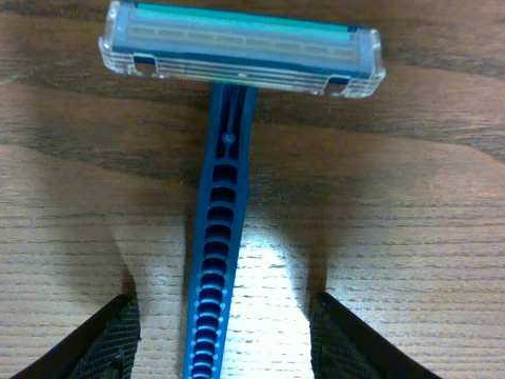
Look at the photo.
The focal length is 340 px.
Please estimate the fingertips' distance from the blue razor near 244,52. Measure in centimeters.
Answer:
about 7.0 centimeters
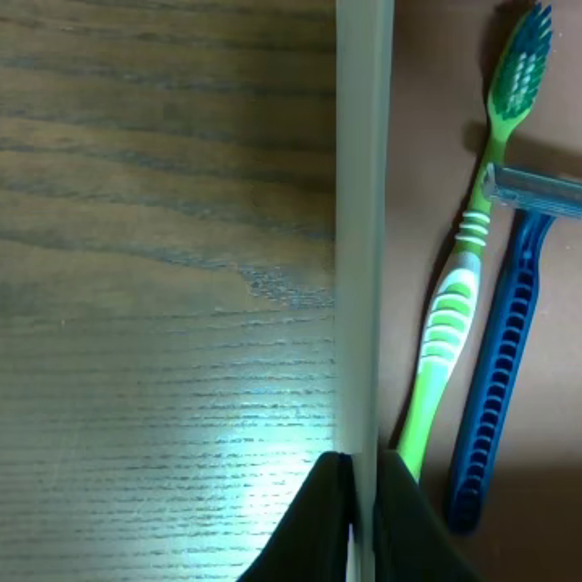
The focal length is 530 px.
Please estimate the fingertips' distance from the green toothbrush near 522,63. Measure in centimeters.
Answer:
about 11.7 centimeters
